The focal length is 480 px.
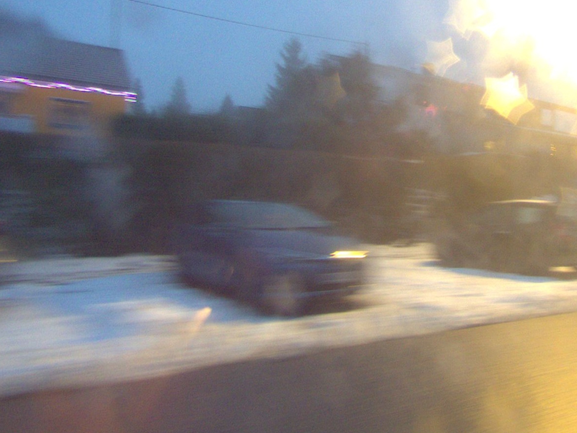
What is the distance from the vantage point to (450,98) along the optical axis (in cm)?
3221

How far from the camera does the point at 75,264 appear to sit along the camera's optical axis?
948 cm

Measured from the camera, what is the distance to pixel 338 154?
12349 millimetres

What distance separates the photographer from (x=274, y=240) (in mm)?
6085

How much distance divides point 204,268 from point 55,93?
19.2m

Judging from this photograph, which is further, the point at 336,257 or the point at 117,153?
the point at 117,153

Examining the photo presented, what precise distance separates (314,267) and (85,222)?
19.4 ft

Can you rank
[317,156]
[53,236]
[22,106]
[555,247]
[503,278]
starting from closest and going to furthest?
[503,278]
[555,247]
[53,236]
[317,156]
[22,106]

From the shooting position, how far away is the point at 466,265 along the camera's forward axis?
390 inches

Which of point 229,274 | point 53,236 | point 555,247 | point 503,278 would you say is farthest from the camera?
point 53,236

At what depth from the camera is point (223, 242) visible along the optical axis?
6843 mm

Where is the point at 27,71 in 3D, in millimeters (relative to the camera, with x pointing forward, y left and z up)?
(22171, 11294, 6106)

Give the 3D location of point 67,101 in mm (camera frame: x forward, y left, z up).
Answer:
(23368, 10134, 5119)

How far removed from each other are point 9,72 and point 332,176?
17034mm

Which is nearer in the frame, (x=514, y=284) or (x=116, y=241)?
(x=514, y=284)

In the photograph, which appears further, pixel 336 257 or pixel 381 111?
pixel 381 111

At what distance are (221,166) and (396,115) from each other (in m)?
9.48

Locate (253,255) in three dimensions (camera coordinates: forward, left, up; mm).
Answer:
(6157, 416, -460)

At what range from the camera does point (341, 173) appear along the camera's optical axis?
12301mm

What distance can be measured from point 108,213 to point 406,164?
7.55 metres

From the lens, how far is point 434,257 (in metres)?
11.7

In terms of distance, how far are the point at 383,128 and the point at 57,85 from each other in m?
15.1

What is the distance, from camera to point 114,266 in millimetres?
9571
